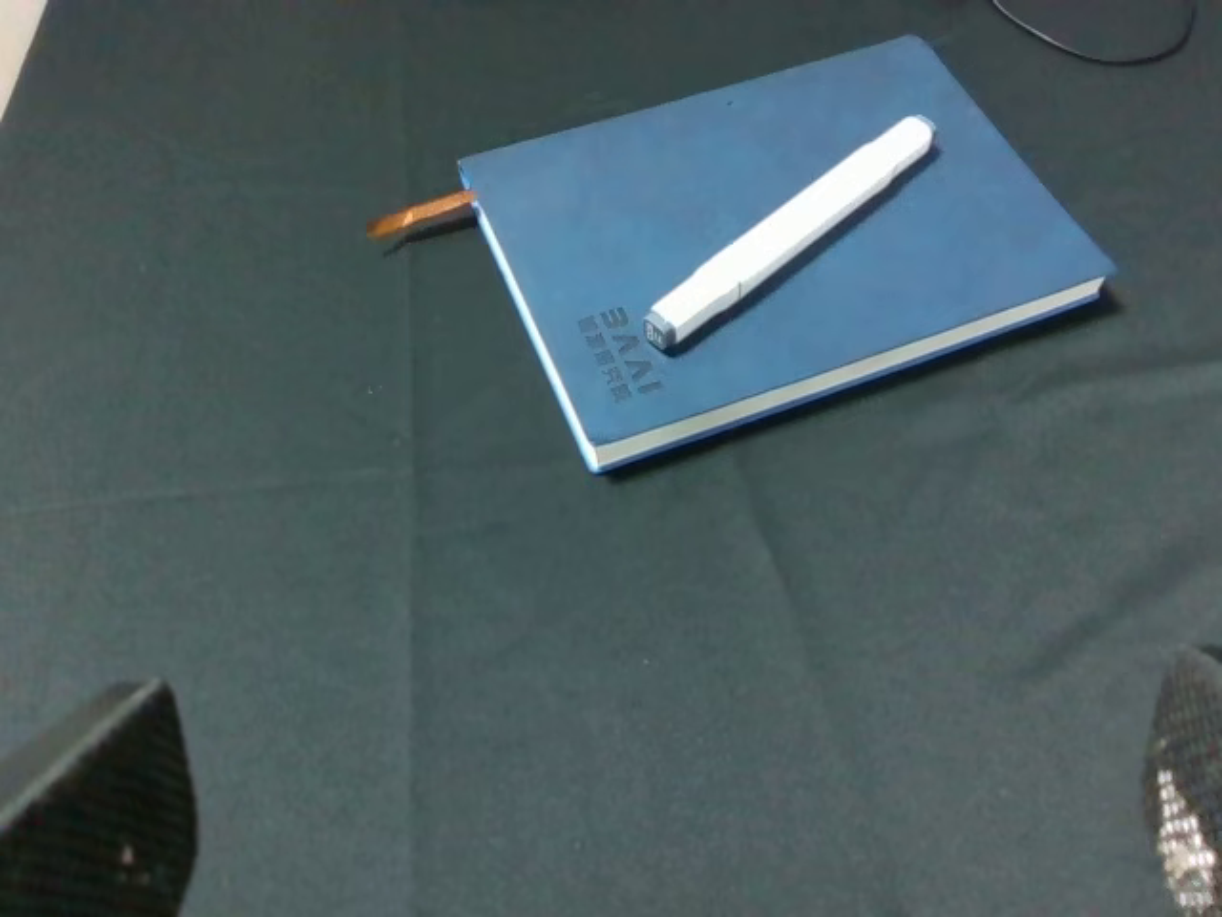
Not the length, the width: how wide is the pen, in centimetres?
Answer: The real-world width of the pen is close to 1.8 cm.
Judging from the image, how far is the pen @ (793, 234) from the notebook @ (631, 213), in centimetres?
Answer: The 3D distance between the pen and the notebook comes to 6.4 cm.
